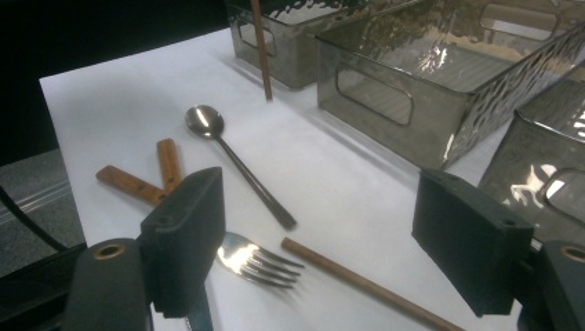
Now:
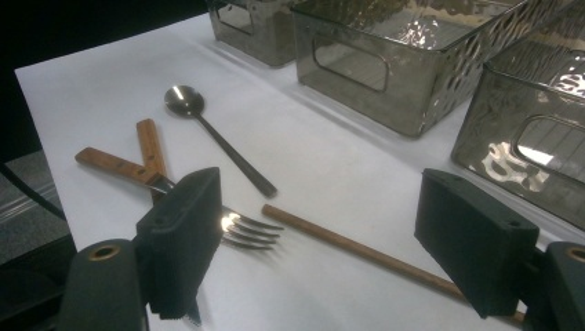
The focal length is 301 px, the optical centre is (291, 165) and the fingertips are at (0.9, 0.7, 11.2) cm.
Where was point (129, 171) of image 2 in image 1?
[149, 195]
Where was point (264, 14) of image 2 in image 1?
[286, 37]
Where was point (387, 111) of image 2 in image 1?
[408, 143]
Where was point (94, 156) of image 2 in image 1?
[115, 176]
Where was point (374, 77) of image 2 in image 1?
[399, 112]
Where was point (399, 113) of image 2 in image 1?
[421, 147]
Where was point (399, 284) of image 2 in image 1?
out of view
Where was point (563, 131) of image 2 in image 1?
out of view
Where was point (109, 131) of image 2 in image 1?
[130, 150]
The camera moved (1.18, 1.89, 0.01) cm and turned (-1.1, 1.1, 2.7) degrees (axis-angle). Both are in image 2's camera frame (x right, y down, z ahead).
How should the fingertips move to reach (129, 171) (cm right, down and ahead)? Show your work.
In image 1: (149, 195)
Lens distortion: small
Without the rotation = (149, 195) rotated by (1.1, -1.1, -2.7) degrees = (144, 196)
Shift in y = 196 - 171 = 25 px
Pixels from centre = 196 - 165 = 31 px
Depth = (focal length · move down - pixels from centre · move ahead) / shift = (301 · 1.89 - 31 · 0.01) / 25 = (568.89 - 0.31) / 25 = 568.58 / 25 = 22.7 cm
Right of the camera = (x - centre x) · depth / focal length = (129 - 291) · 22.7 / 301 = -12.2 cm
Down from the camera = (y - centre y) · depth / focal length = (171 - 165) · 22.7 / 301 = 0.5 cm
From the fingertips = (right, down, depth) - fingertips = (-12.2, 0.5, 22.7) - (0.9, 0.7, 11.2) = (-13.1, -0.2, 11.5) cm
Between the fingers? no
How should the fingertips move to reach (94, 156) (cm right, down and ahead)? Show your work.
In image 1: (115, 176)
Lens distortion: small
Without the rotation = (115, 176) rotated by (1.1, -1.1, -2.7) degrees = (108, 179)
Shift in y = 179 - 156 = 23 px
Pixels from centre = 179 - 165 = 14 px
Depth = (focal length · move down - pixels from centre · move ahead) / shift = (301 · 1.89 - 14 · 0.01) / 23 = (568.89 - 0.14) / 23 = 568.75 / 23 = 24.7 cm
Right of the camera ≈ -16.4 cm
Down from the camera ≈ -0.8 cm
From the fingertips = (right, down, depth) - fingertips = (-16.4, -0.8, 24.7) - (0.9, 0.7, 11.2) = (-17.3, -1.5, 13.5) cm
Between the fingers? no
